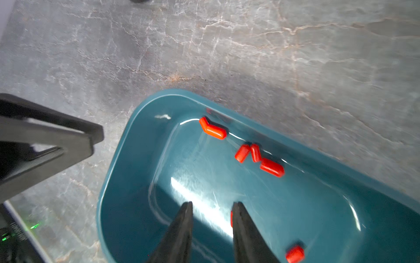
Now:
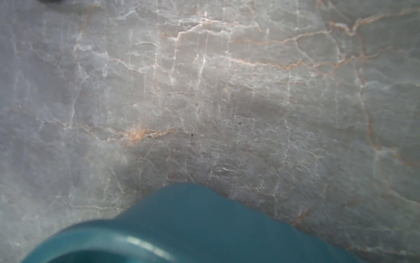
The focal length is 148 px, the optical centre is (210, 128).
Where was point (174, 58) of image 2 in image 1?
[201, 38]
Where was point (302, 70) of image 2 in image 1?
[267, 50]
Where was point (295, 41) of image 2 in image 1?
[265, 35]
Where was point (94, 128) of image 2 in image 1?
[150, 73]
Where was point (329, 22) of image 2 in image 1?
[282, 27]
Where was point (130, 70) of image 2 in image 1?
[176, 42]
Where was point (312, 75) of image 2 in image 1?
[271, 52]
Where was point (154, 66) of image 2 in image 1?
[190, 42]
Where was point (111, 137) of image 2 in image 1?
[159, 78]
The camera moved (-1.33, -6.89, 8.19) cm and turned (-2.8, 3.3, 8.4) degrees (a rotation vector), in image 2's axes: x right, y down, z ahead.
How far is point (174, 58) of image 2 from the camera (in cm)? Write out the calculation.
In image 1: (201, 38)
Lens distortion: small, but non-square pixels can throw off triangulation
Depth by eye: about 10.4 cm
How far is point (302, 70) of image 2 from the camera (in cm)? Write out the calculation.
In image 1: (267, 50)
Lens distortion: small, but non-square pixels can throw off triangulation
Depth by eye: about 8.9 cm
